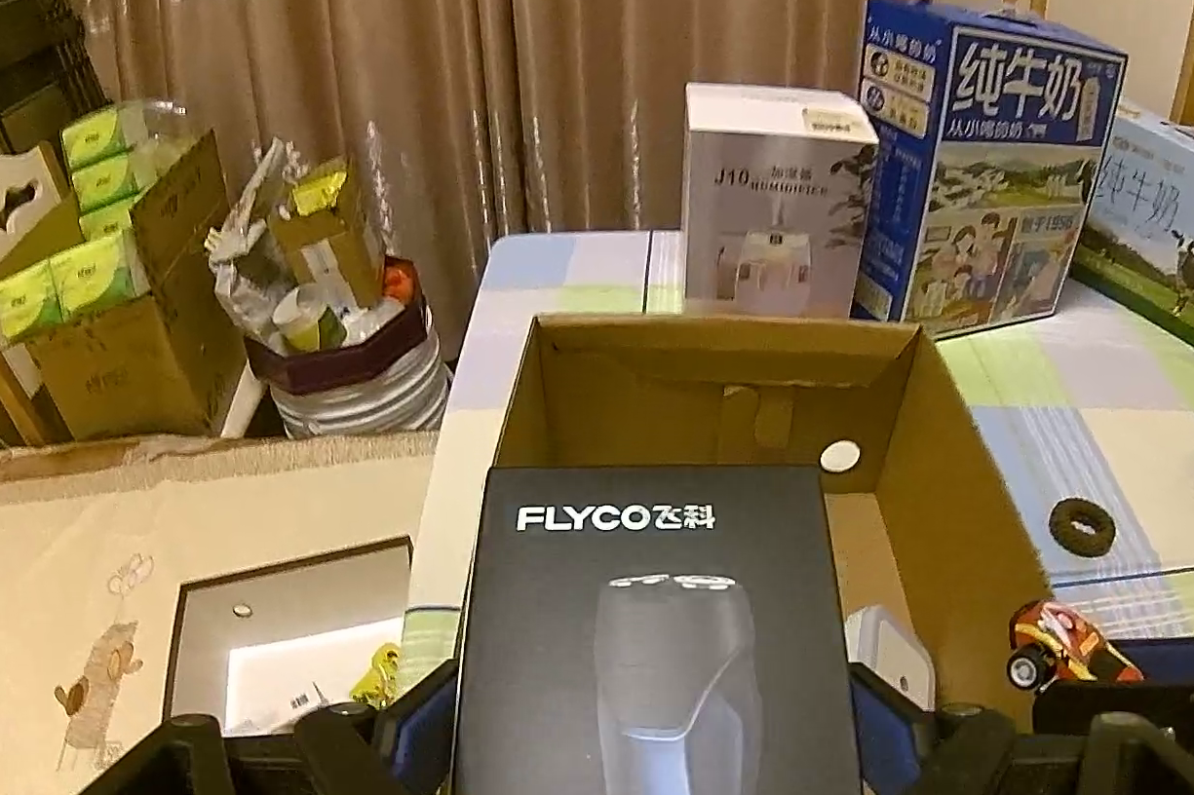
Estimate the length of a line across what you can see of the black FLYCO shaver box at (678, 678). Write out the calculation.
Physical span ≈ 7.5 cm
Edges: (461, 678), (846, 678)
Span in the image = 846 - 461 = 385 px
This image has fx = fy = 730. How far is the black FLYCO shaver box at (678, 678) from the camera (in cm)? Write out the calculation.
Depth = focal length × physical span / span in the image = 730 × 7.5 / 385 = 14.2 cm
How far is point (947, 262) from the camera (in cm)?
52.9
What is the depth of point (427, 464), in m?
0.859
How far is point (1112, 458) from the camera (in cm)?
49.3
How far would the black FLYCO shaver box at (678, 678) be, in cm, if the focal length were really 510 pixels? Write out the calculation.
Depth = focal length × physical span / span in the image = 510 × 7.5 / 385 = 9.9 cm
